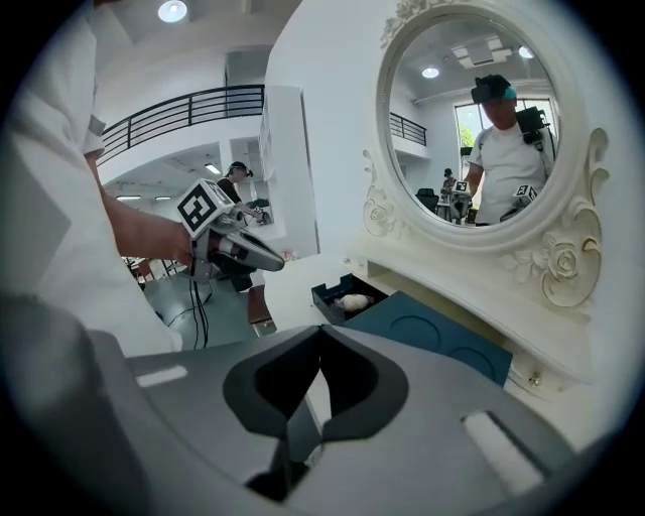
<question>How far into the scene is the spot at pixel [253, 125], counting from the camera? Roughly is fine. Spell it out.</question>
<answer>two hundred nine centimetres</answer>
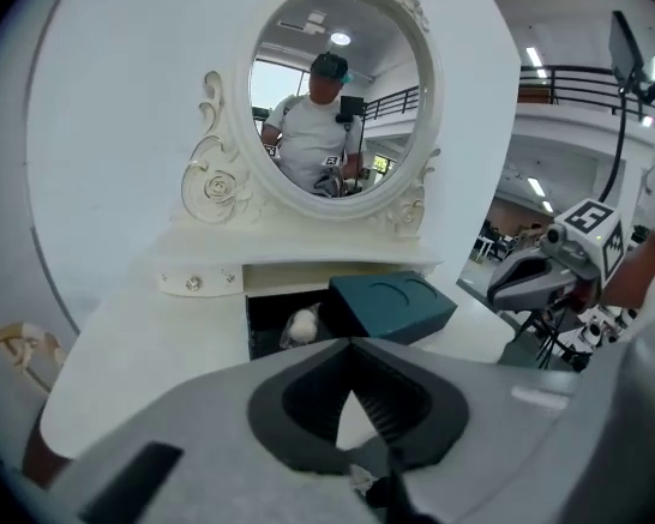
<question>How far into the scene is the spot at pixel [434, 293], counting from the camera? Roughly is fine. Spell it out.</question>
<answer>thirty-seven centimetres</answer>
